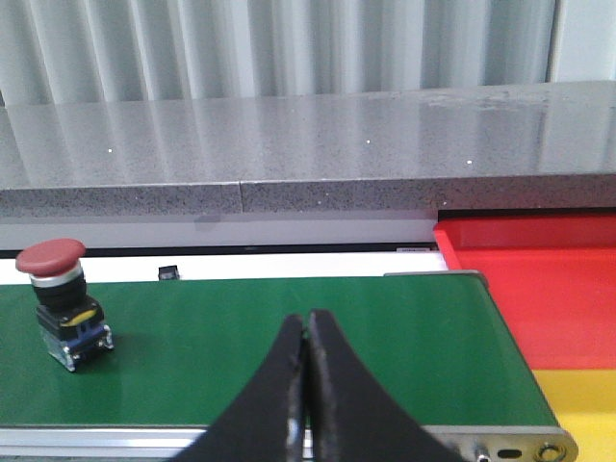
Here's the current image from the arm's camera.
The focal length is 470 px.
- With 10 inches more along my pointing direction, would I still be short of the red button? Reply YES or NO.
- NO
- State whether the red button appears left or right of the gripper.
- left
